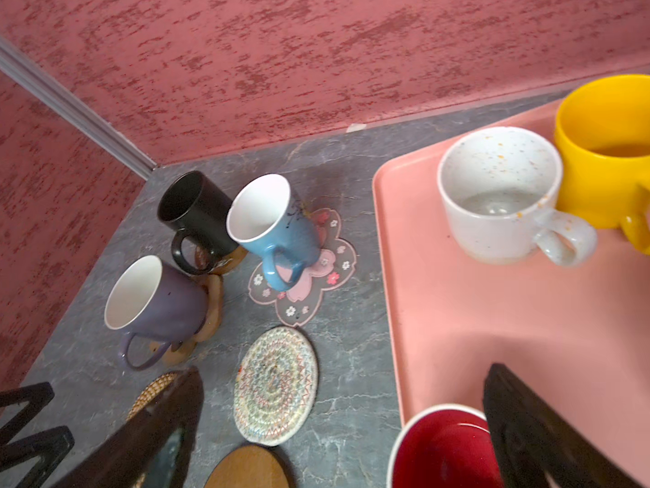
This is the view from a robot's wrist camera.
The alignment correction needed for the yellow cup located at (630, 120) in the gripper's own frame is 9.7 in right and 1.4 in up.
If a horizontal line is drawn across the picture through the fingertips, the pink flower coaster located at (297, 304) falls above it.
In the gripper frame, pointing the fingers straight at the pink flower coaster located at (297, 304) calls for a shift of 1.9 in left and 6.9 in down.
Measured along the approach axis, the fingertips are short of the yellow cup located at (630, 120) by 7.7 in.
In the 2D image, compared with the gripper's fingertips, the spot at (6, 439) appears lower.
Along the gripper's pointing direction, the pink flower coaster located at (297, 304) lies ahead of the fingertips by 8.8 in.
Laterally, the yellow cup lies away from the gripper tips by 9.7 in right.
